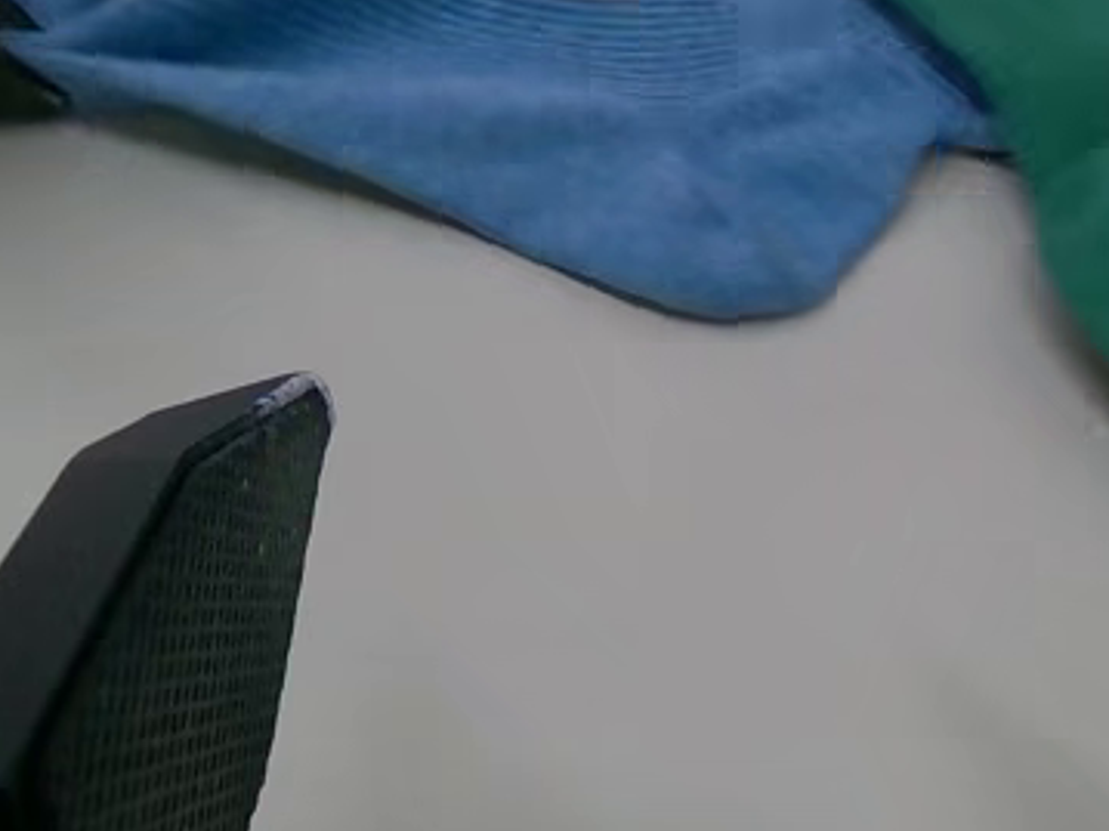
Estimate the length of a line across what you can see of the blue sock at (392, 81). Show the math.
True span ~ 18.0 cm
Edges: (27, 9), (906, 184)
Apparent span = sqrt((906 - 27)**2 + (184 - 9)**2) = 896 px
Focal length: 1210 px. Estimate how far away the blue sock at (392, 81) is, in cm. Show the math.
Distance = focal length * true span / apparent span = 1210 * 18.0 / 896 = 24.3 cm
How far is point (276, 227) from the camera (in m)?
0.221
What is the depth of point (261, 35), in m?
0.249
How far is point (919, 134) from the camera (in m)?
0.253
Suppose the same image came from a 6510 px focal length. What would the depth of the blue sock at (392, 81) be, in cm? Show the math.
Distance = focal length * true span / apparent span = 6510 * 18.0 / 896 = 130.8 cm
